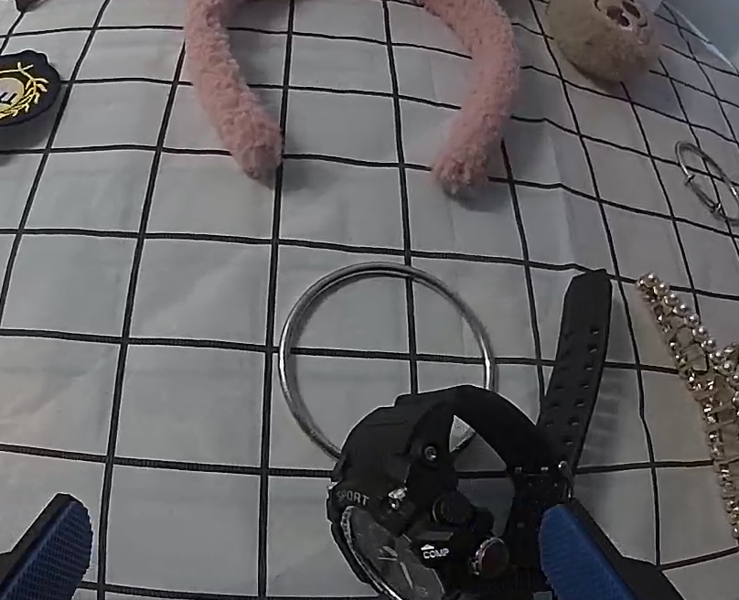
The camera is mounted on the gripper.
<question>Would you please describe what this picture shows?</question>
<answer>A gripper with blue pads is over a white cloth with a black grid, where a black sport watch, a silver ring-shaped bangle, a fuzzy pink band, a pearl-studded accessory and a few other small items are laid out.</answer>
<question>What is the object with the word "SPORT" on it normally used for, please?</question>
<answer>Telling the time</answer>
<question>For this image, is the camera closer to the checked cloth near (97,299) or not, when compared with the surface at (122,498)? (Y/N)</question>
<answer>N</answer>
<question>Work out how far the surface at (108,573) is from the camera's viewpoint.</question>
<answer>134 millimetres</answer>
<question>What's the depth to the black sport watch near (440,509)?</question>
<answer>114 millimetres</answer>
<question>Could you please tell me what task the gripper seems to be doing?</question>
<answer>Picking up or placing a watch</answer>
